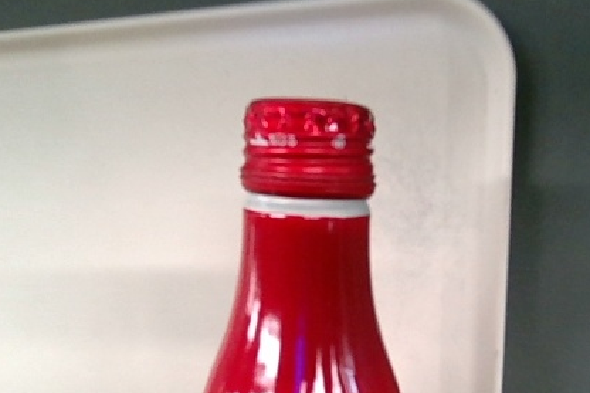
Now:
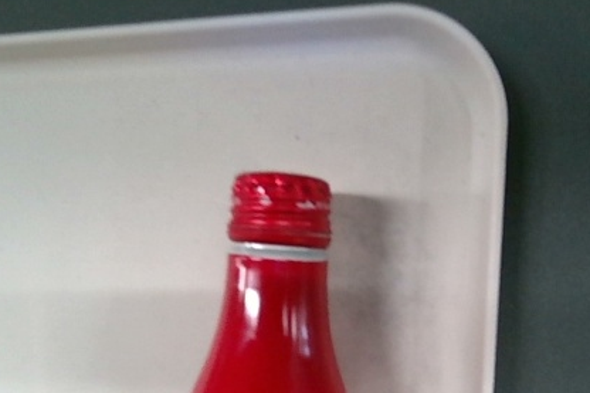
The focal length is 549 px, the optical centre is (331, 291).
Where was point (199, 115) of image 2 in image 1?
[263, 84]
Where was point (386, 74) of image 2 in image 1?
[418, 46]
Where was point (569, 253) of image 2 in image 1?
[567, 189]
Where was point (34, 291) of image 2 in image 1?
[129, 234]
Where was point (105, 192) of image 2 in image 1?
[186, 150]
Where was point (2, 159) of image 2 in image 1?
[97, 126]
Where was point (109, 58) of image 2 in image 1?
[186, 38]
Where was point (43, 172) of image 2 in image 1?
[133, 135]
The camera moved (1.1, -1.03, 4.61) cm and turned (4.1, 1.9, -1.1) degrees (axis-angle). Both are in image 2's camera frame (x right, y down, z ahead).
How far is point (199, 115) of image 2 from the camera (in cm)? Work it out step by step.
In image 1: (263, 84)
Lens distortion: small
Corrected for the turn = (263, 84) rotated by (-4.1, -1.9, 1.1) degrees = (250, 126)
Shift in x = 250 − 199 = 51 px
Pixels from centre = 250 − 331 = -81 px
Depth = (focal length × move right − pixels from centre × move ahead) / shift = (549 × 1.1 − (-81) × 4.61) / 51 = (603.9 − (-373.41)) / 51 = 977.31 / 51 = 19.2 cm
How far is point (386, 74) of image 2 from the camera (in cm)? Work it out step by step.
In image 1: (418, 46)
Lens distortion: small
Corrected for the turn = (418, 46) rotated by (-4.1, -1.9, 1.1) degrees = (401, 94)
Shift in y = 94 − 74 = 20 px
Pixels from centre = 94 − 291 = -197 px
Depth = (focal length × move down − pixels from centre × move ahead) / shift = (549 × (-1.03) − (-197) × 4.61) / 20 = (-565.47 − (-908.17)) / 20 = 342.7 / 20 = 17.1 cm
